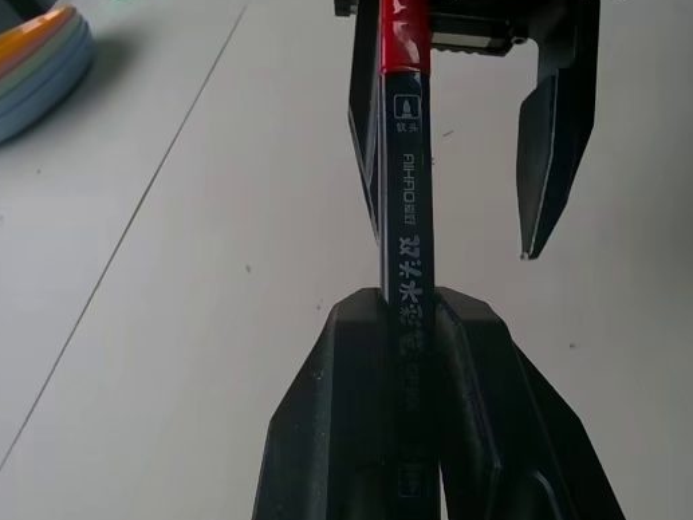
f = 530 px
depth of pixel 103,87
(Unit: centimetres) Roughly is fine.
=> Around 43 centimetres.
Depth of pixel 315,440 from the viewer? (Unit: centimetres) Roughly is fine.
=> Maybe 6 centimetres.
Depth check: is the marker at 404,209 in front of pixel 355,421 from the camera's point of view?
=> no
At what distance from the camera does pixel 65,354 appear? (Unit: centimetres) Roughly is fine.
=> 25 centimetres.
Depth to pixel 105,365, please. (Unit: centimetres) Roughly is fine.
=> I'd say 23 centimetres.
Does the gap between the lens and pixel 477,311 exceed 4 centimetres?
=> yes
